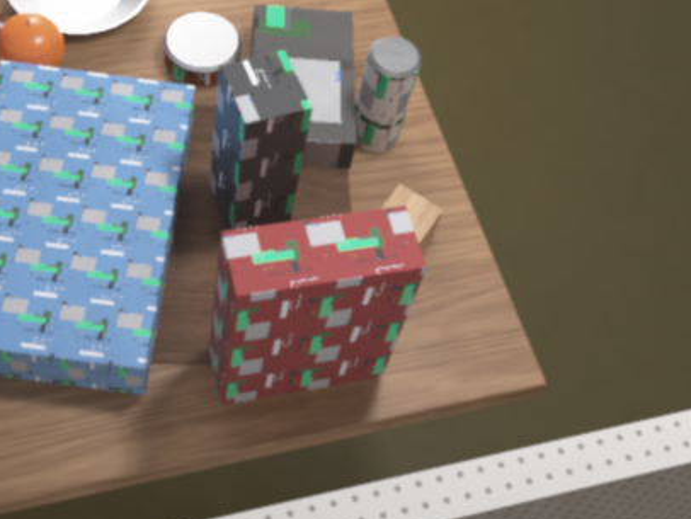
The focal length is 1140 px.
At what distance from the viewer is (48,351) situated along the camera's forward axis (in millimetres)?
992

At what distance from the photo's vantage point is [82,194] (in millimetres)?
1076

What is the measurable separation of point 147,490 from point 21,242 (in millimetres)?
811

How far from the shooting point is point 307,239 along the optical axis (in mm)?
909

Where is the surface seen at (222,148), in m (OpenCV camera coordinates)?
(-0.117, -0.104, 1.074)

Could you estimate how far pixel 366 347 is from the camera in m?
1.021

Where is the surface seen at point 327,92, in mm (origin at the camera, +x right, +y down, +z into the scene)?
(-18, -175, 1193)

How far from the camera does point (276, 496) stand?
5.877 ft

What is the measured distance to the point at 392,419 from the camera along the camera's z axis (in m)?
1.076

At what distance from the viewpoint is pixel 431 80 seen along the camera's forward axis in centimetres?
225.4

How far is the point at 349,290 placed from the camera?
0.912 meters

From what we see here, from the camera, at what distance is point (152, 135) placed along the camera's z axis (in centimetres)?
112.2

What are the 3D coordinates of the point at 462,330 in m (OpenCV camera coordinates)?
(0.112, 0.068, 1.130)
